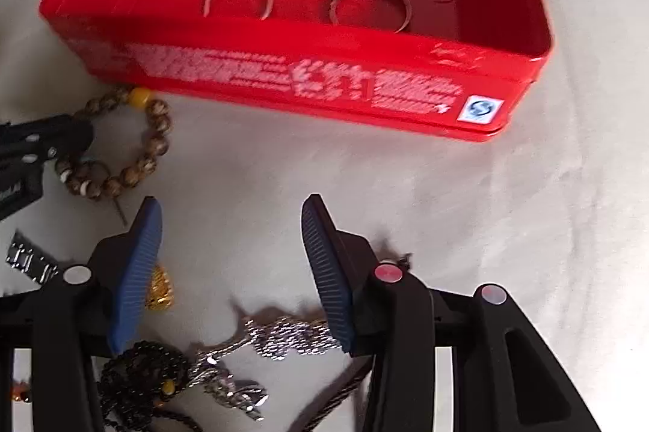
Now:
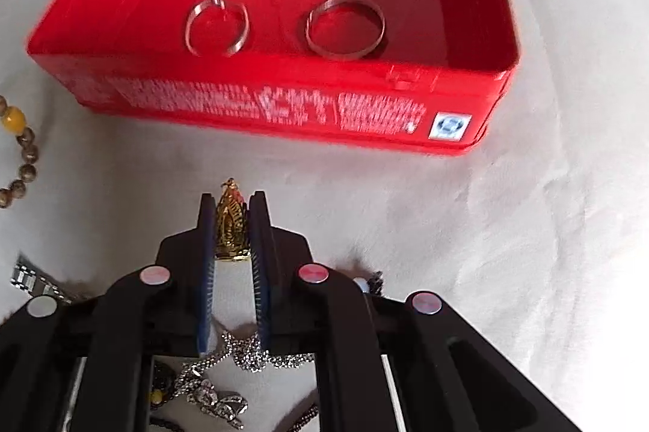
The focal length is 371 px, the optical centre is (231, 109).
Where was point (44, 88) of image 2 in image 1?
[52, 55]
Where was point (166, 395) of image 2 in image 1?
[179, 385]
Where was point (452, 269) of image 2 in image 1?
[475, 253]
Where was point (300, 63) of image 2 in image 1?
[344, 33]
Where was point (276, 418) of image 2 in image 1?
[297, 408]
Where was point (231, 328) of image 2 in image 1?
[252, 313]
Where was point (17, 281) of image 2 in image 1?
[12, 260]
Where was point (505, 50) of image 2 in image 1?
[536, 39]
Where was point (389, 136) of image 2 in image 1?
[419, 117]
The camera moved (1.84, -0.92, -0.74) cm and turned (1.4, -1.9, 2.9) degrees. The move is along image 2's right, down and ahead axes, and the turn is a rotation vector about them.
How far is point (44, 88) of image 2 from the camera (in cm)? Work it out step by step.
Same point in image 1: (52, 55)
Lens distortion: too large to triangulate
Depth ≈ 27.8 cm
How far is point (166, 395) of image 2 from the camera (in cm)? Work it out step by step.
Same point in image 1: (179, 385)
Lens distortion: too large to triangulate
Depth ≈ 13.5 cm
